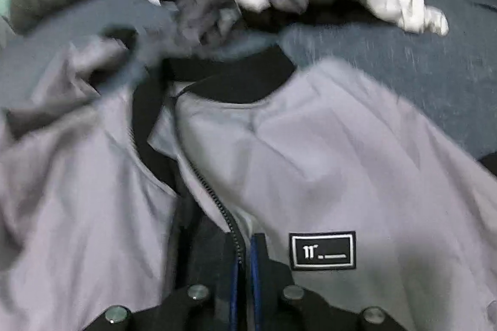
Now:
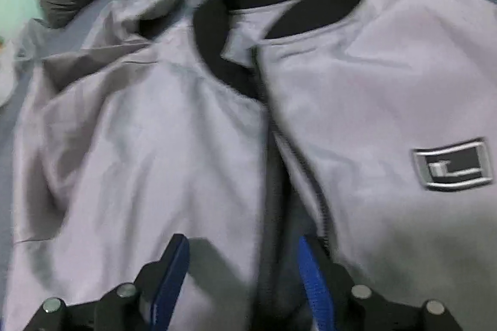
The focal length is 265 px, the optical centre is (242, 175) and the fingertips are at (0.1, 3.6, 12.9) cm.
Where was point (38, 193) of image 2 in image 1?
out of view
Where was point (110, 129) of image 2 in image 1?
[59, 189]
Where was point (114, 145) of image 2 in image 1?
[62, 204]
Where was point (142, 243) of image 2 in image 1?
[83, 289]
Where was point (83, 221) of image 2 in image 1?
[37, 261]
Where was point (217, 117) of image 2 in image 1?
[138, 199]
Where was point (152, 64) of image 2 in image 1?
[96, 129]
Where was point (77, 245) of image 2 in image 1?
[33, 280]
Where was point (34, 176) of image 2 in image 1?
out of view
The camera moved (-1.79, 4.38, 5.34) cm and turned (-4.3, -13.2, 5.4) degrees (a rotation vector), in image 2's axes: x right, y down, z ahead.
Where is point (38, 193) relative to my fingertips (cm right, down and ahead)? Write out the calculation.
Same point in image 1: out of view, so can't triangulate
Depth by eye ≈ 16.4 cm
Right of the camera ≈ -16.2 cm
Down from the camera ≈ 1.4 cm
Offset = (right, down, depth) - fingertips = (-16.2, 1.4, 16.4) - (0.1, 3.6, 12.9) = (-16.3, -2.2, 3.5) cm
Between the fingers? no
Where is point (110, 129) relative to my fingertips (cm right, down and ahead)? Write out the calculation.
Same point in image 1: (59, 189)
Lens distortion: too large to triangulate
Depth by eye ≈ 17.1 cm
Right of the camera ≈ -9.4 cm
Down from the camera ≈ -3.3 cm
Offset = (right, down, depth) - fingertips = (-9.4, -3.3, 17.1) - (0.1, 3.6, 12.9) = (-9.5, -6.9, 4.2) cm
Between the fingers? no
